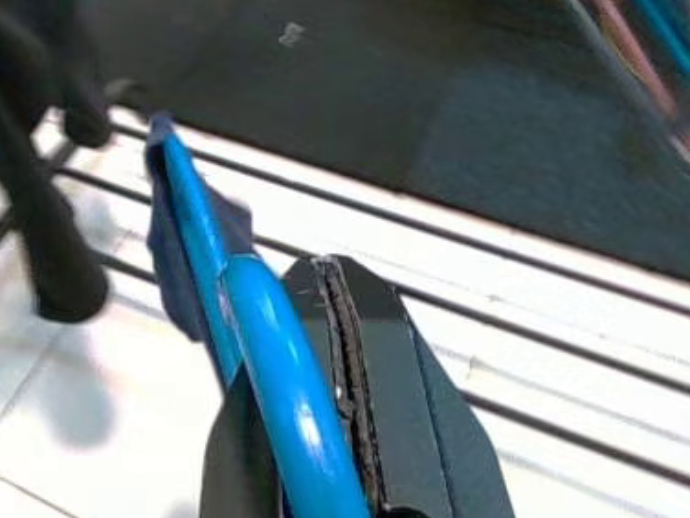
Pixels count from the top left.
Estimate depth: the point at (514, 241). 115.6 centimeters
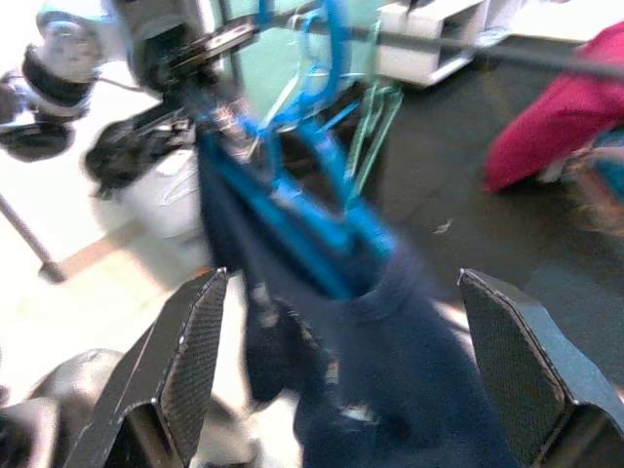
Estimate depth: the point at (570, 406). 6.6 centimeters
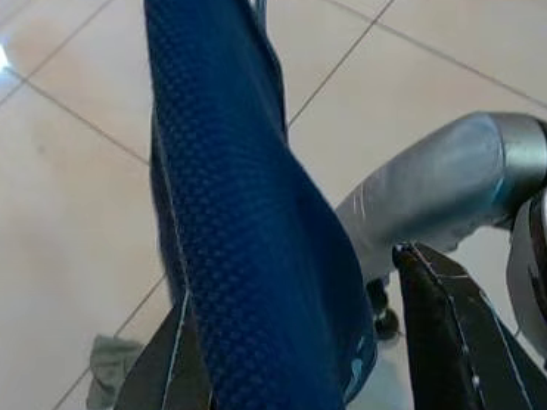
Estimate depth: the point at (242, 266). 7.0 centimeters
